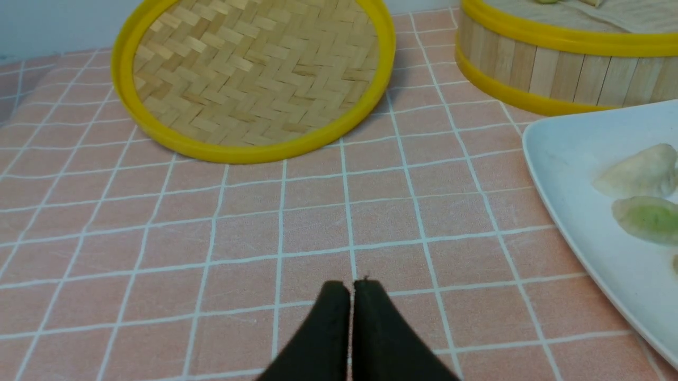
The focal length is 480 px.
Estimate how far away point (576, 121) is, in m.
0.36
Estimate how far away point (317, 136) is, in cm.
39.4
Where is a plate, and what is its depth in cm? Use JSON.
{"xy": [572, 174], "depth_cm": 33.5}
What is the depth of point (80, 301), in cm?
30.1
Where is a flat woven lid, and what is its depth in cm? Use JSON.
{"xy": [254, 74], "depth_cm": 46.3}
